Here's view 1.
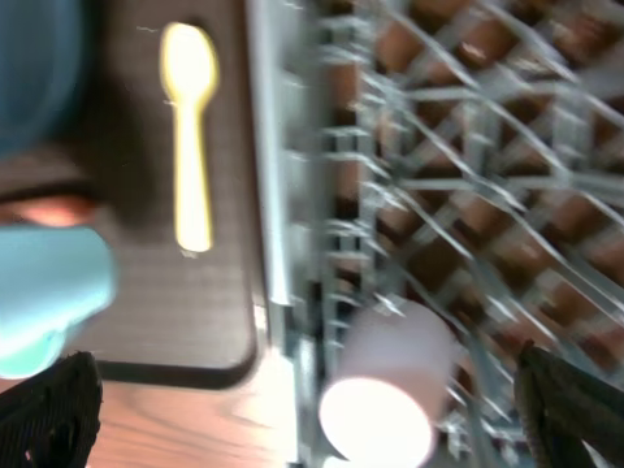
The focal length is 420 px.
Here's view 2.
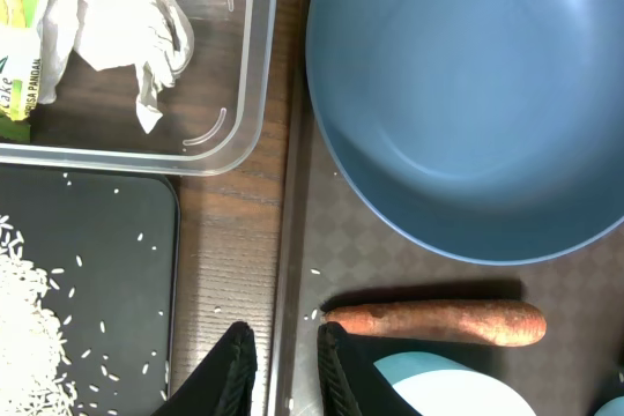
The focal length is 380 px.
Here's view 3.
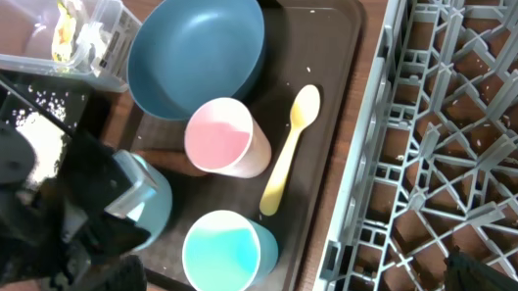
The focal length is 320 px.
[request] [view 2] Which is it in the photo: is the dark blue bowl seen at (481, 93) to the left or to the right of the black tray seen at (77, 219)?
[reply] right
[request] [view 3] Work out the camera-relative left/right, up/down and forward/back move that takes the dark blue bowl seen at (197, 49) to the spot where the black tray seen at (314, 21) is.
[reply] right: 0.167 metres; up: 0.020 metres; back: 0.046 metres
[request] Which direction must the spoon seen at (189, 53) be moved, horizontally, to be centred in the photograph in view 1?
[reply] right
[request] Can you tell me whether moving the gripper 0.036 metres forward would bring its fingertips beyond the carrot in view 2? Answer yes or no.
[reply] no
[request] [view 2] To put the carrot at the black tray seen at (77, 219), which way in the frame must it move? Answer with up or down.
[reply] up
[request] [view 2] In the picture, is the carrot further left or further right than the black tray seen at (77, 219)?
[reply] right
